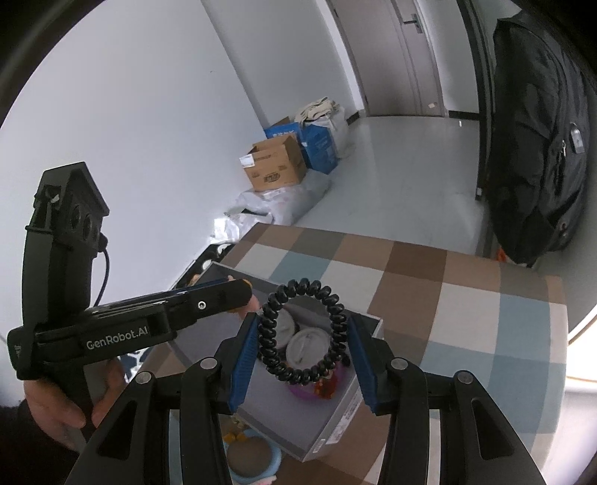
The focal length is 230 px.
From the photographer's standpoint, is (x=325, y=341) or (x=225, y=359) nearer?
(x=225, y=359)

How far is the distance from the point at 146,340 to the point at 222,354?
0.037 metres

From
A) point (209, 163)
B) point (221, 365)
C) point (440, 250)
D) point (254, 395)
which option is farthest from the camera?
point (209, 163)

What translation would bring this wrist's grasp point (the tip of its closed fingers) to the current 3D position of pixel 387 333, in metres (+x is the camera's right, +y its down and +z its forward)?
(0.071, 0.028, 0.055)

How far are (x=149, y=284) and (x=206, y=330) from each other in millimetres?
849

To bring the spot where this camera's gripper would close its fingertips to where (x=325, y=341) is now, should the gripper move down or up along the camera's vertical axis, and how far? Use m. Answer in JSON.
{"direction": "down", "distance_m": 0.031}

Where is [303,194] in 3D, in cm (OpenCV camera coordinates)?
(-0.7, -31.0, 106.9)

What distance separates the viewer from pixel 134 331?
7.5 centimetres

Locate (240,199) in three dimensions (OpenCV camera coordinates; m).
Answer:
(-0.337, -0.314, 1.151)

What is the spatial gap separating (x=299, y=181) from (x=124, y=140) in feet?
2.779

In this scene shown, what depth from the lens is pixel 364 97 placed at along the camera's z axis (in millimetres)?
1913

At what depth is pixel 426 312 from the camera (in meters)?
0.182

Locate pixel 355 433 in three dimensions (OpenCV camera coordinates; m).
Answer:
(0.038, 0.130, 0.133)

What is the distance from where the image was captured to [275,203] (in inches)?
41.28

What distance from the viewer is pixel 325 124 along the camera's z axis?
3.982 feet

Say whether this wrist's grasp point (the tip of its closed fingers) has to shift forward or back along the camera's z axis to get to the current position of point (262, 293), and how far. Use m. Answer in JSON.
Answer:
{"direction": "forward", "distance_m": 0.080}

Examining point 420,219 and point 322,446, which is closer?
point 322,446

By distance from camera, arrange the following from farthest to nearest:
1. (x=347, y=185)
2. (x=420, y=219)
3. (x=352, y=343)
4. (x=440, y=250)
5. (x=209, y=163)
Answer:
(x=347, y=185) → (x=209, y=163) → (x=420, y=219) → (x=440, y=250) → (x=352, y=343)

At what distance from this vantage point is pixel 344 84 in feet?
5.814

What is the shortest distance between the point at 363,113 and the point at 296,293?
2.592 meters

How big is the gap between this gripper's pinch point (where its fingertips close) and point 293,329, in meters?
0.076

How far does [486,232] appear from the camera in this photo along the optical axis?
674 millimetres

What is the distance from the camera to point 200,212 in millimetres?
1012

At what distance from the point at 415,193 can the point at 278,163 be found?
662mm

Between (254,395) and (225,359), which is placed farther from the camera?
(254,395)

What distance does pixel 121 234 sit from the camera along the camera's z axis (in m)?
0.723

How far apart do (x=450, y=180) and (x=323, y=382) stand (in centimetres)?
118.8
